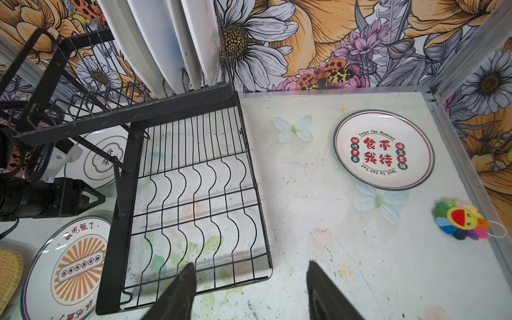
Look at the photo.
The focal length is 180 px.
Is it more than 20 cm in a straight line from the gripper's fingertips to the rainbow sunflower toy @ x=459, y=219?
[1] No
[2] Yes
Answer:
[2] Yes
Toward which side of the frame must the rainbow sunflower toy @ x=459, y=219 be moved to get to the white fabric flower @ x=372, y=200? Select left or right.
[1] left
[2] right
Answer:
[1] left
